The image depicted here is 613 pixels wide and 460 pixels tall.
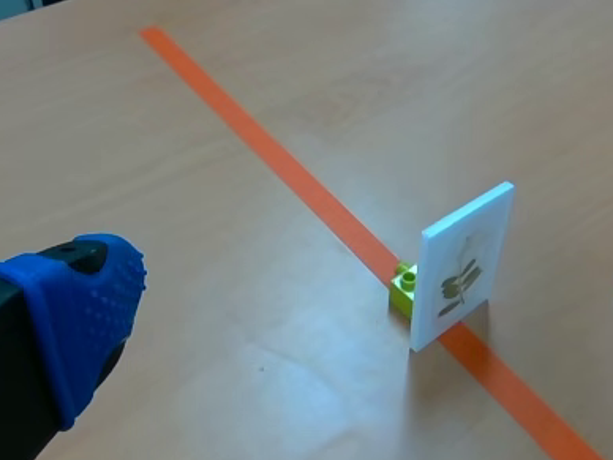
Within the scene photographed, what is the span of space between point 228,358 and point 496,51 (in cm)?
34.3

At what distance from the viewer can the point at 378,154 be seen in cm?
44.1

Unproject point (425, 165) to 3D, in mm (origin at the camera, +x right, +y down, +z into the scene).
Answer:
(83, -45, 432)

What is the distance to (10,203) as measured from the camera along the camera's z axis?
0.422 metres

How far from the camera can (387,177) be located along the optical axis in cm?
42.8

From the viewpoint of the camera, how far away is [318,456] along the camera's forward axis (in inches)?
12.24

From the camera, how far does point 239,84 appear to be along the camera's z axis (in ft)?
1.615

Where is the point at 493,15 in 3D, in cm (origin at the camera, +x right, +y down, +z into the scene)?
(16.7, -19.2, 54.7)

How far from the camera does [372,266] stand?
0.384 meters

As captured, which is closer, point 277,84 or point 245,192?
point 245,192

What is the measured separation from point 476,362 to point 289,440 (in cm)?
11.0

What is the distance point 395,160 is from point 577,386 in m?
0.191

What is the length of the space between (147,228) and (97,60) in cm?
19.4

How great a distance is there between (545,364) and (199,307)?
0.198 meters

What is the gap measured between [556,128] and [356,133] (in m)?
0.150

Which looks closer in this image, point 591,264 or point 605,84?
point 591,264

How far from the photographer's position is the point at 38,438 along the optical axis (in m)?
0.092

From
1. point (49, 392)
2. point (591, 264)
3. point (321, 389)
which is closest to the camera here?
point (49, 392)

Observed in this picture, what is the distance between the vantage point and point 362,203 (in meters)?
0.416

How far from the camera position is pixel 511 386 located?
329mm

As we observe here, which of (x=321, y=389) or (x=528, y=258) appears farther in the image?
(x=528, y=258)

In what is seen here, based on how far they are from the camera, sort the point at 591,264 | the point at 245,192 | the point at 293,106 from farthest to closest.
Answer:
1. the point at 293,106
2. the point at 245,192
3. the point at 591,264

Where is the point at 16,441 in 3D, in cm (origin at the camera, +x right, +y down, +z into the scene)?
(-4.0, 2.9, 8.6)
